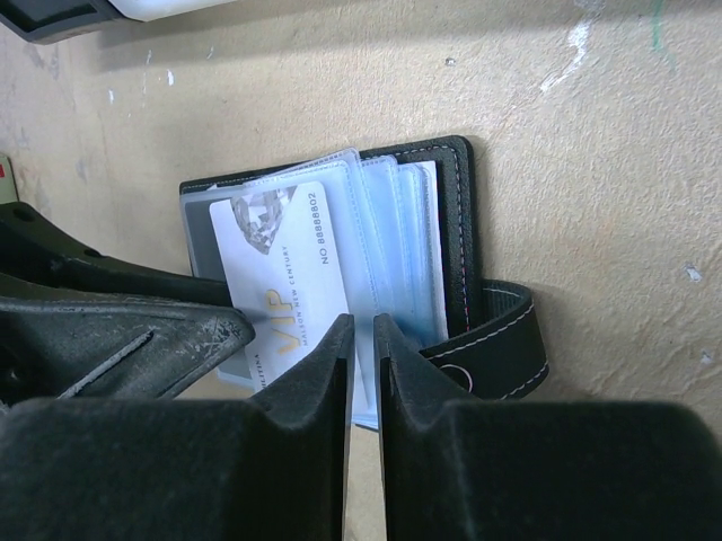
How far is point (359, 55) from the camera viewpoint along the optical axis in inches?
5.46

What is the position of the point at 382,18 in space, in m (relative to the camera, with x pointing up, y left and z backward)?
(0.077, -0.004, -0.130)

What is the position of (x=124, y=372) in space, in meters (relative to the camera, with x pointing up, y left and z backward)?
(-0.035, 0.089, -0.160)

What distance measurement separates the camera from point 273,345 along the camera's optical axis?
0.180 meters

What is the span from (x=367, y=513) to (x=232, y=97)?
18.8cm

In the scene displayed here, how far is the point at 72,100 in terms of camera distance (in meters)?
0.293

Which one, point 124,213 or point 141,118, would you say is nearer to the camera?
point 141,118

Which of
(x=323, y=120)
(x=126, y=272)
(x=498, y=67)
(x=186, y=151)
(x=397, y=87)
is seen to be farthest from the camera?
(x=186, y=151)

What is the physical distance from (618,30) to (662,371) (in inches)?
3.07

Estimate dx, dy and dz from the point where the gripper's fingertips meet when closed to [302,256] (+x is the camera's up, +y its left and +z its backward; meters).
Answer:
(0.023, 0.023, -0.011)

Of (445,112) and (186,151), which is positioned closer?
(445,112)

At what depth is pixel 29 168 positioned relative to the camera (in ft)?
1.281

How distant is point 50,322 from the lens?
15.5 centimetres

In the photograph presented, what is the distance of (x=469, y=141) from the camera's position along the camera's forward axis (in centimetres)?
12.2

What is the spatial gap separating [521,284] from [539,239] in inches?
0.53

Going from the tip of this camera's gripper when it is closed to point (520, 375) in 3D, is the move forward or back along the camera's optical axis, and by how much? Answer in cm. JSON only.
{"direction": "back", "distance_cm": 3.2}

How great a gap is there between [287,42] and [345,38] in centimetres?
2.8

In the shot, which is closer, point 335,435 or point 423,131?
point 335,435

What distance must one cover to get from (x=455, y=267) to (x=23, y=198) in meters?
0.476

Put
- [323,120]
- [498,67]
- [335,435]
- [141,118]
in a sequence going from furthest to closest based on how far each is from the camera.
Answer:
[141,118]
[323,120]
[498,67]
[335,435]

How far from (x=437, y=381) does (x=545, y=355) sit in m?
0.047

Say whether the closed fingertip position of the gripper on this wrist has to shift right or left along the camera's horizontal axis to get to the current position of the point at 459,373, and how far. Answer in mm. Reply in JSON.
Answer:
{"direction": "right", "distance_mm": 25}

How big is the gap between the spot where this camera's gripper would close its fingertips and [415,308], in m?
0.020

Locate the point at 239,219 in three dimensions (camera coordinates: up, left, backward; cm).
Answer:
(2.3, 5.1, -17.5)

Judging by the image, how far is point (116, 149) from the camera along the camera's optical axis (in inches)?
10.51

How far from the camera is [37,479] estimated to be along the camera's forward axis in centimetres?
3.1

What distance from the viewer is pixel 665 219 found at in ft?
0.318
